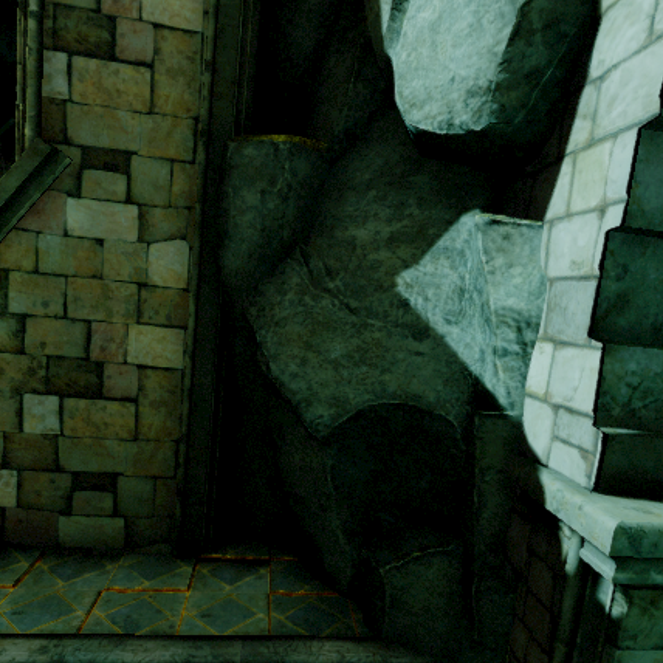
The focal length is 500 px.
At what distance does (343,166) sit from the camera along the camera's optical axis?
504 cm

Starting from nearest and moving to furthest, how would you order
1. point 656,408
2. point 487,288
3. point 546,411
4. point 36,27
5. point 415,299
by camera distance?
1. point 656,408
2. point 546,411
3. point 487,288
4. point 415,299
5. point 36,27

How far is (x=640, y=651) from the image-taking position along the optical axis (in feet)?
8.37

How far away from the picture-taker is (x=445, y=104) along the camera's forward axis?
3.85m

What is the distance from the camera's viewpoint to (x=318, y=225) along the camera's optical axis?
4985 millimetres

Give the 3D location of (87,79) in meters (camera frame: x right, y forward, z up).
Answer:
(-2.31, 4.96, 2.36)

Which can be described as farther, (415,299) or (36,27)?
(36,27)

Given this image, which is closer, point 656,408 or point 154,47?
point 656,408

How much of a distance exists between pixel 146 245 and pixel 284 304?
158 cm

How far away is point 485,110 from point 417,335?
1728 millimetres

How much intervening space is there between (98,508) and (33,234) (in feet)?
9.48

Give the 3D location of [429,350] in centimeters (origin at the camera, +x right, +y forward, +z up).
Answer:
(82, 413, -18)

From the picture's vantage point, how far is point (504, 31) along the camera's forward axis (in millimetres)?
3478

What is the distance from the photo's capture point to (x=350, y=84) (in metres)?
5.07

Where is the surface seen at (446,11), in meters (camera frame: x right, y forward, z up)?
(0.85, 3.84, 2.33)

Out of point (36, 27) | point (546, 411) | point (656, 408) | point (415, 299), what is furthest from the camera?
point (36, 27)

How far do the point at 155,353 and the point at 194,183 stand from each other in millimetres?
1776

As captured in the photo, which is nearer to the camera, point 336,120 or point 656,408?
point 656,408

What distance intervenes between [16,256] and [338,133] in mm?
3378

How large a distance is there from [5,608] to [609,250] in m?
5.52

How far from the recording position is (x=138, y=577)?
4.85m

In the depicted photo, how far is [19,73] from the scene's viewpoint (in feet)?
16.4

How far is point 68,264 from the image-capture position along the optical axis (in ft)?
16.5
